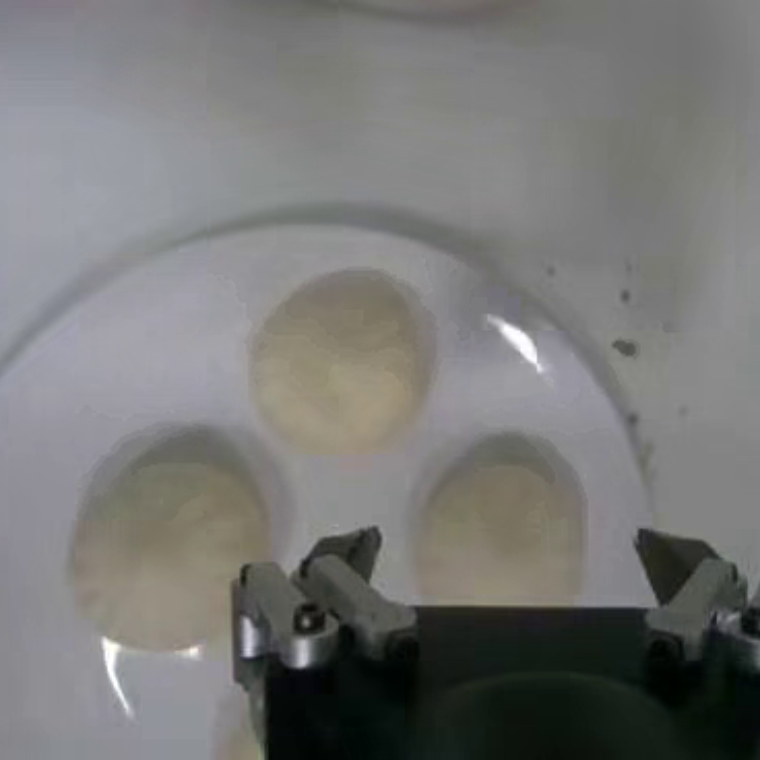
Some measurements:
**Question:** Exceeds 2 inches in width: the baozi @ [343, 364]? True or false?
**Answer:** True

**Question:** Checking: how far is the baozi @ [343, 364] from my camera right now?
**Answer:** 326 millimetres

